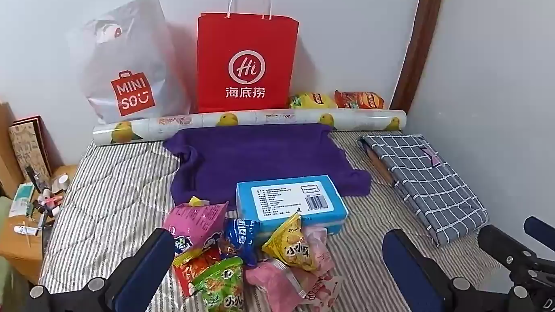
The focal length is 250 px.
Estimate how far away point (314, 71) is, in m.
0.720
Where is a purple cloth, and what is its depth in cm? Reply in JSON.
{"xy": [217, 157], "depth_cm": 51.1}
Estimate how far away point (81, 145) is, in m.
0.637
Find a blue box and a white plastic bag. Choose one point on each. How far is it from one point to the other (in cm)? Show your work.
Blue box: at (268, 202), depth ≈ 35.5 cm
White plastic bag: at (122, 53), depth ≈ 39.8 cm
Gap across the image ≈ 41.0 cm
Depth gap = 39.8 − 35.5 = 4.3 cm
Distance = √(gap across the image² + depth gap²) = √(41.0² + 4.3²) = 41.2 cm
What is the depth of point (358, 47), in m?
0.699
